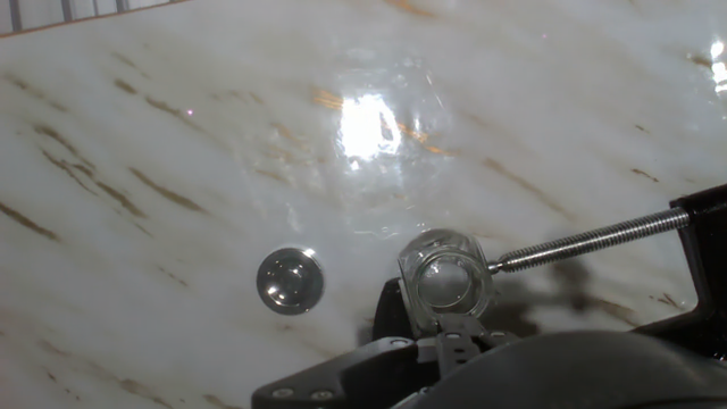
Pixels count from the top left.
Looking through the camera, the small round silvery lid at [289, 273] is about 0.418 m away.
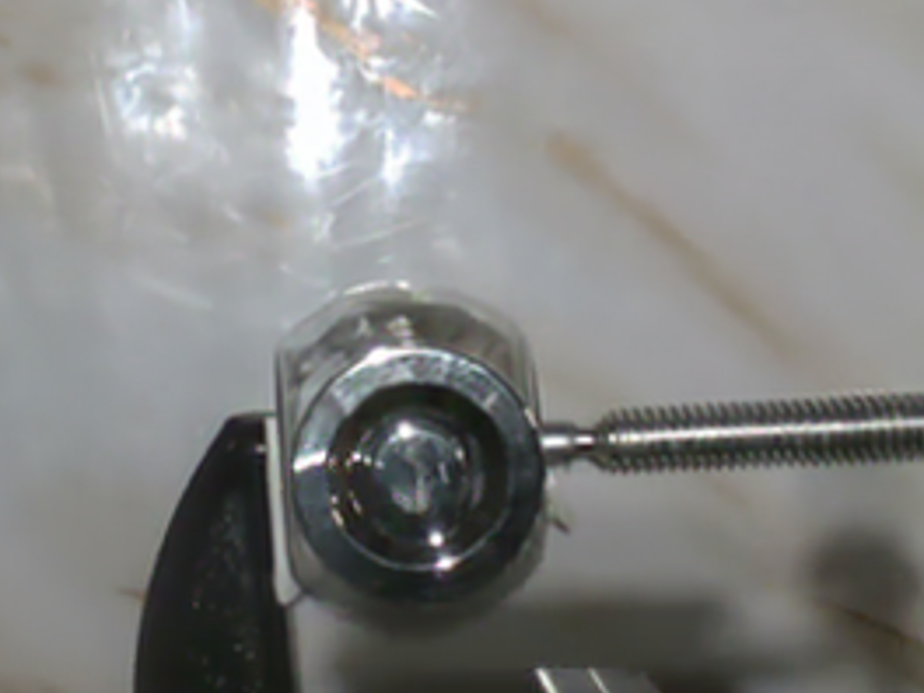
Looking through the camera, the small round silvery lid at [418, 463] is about 0.334 m away.
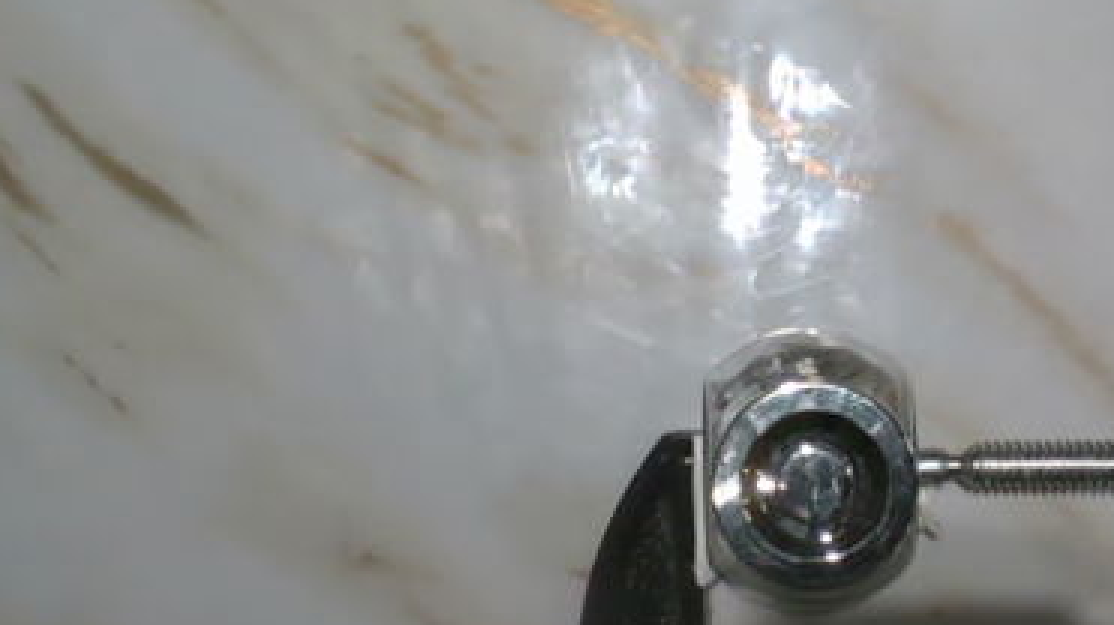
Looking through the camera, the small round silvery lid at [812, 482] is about 0.355 m away.
